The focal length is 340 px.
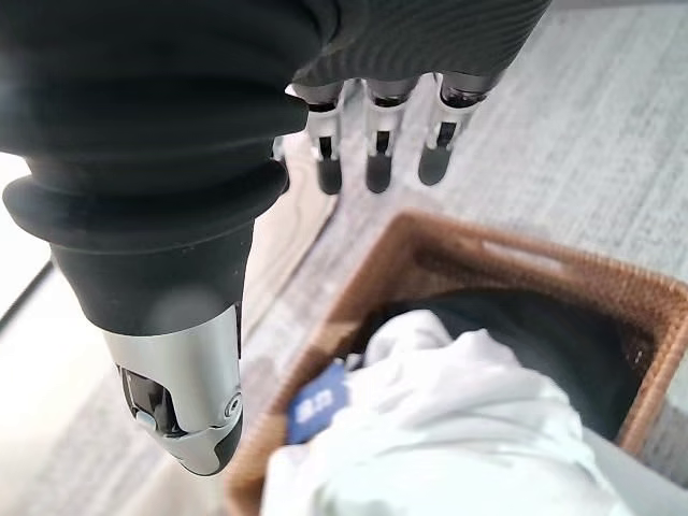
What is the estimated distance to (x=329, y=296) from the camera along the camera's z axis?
0.712m

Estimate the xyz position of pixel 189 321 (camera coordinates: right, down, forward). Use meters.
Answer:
(-0.032, 0.011, 0.079)

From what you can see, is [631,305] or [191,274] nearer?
[191,274]

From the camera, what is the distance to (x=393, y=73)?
0.083m

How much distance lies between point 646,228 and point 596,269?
0.919 feet

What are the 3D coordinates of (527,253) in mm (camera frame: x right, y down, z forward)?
(201, -20, 343)

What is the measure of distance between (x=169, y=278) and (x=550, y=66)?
869mm

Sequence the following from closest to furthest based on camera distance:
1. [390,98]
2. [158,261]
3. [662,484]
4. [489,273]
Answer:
1. [158,261]
2. [390,98]
3. [662,484]
4. [489,273]

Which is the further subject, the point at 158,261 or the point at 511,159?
the point at 511,159

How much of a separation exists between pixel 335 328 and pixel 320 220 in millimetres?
467

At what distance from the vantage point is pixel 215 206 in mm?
60

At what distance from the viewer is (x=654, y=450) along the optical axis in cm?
36.9

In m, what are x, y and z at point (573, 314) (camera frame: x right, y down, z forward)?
(0.246, 0.042, 0.339)

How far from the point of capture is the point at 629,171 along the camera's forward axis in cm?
51.0

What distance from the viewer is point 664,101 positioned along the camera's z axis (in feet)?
1.717

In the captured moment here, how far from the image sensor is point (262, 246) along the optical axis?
0.895 meters

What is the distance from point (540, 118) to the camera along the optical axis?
632 millimetres

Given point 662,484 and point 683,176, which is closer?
point 662,484

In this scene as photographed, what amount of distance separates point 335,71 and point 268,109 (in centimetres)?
2.8

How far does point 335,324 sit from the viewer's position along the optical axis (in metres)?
0.400

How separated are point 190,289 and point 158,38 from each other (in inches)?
1.75

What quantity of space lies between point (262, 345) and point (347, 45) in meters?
0.722

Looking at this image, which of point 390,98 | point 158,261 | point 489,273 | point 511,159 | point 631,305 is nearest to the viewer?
point 158,261
